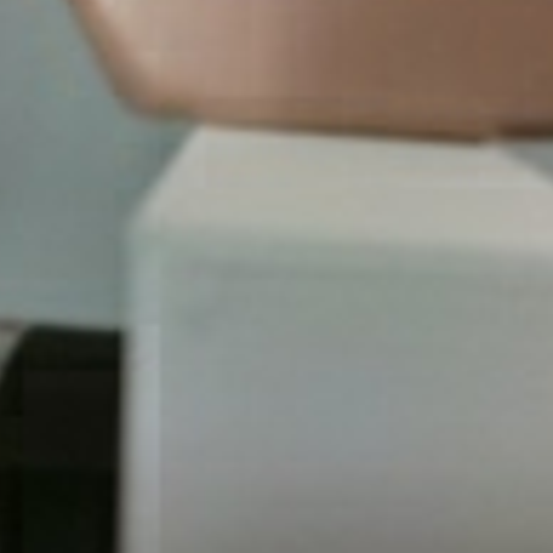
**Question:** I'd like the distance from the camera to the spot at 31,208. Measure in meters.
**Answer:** 0.255 meters from the camera.

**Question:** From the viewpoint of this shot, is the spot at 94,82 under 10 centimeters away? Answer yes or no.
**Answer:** No.

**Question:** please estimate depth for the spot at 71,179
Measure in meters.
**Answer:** The spot at 71,179 sits about 0.254 meters away.

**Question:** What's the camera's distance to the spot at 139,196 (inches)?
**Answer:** About 10.1 inches from the camera.

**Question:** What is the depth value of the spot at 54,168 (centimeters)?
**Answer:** It's about 25.3 centimeters away.

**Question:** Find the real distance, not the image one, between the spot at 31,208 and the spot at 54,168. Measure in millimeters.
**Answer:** Close to 14 millimeters.

